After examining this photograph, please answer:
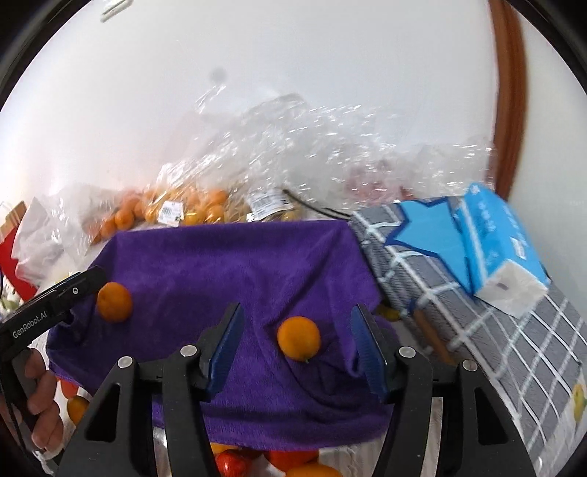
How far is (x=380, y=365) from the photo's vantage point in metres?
0.07

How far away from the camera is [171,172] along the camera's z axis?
0.33 meters

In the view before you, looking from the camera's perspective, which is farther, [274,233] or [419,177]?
[419,177]

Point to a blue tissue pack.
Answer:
(495,235)

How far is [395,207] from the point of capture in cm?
23.8

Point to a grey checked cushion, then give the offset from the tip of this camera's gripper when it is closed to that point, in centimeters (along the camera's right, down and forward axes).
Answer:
(459,305), offset (12.6, 0.7, 1.1)

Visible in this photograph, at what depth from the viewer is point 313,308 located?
0.19 meters

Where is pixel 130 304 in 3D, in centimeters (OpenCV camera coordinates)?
(-17.5, 5.7, 18.4)

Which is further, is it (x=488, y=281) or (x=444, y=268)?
(x=444, y=268)

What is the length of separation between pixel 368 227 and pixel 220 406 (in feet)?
0.66

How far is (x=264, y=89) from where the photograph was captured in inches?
11.64

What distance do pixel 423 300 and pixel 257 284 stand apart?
0.15 metres

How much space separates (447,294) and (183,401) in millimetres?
181

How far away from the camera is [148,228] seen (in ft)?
1.08

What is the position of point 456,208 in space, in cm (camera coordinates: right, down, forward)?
(22.9, -5.9, 26.1)

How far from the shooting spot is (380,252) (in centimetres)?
19.6

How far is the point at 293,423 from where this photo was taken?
0.12m

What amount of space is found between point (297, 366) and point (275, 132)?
0.32m

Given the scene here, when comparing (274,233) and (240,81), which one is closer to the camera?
(274,233)
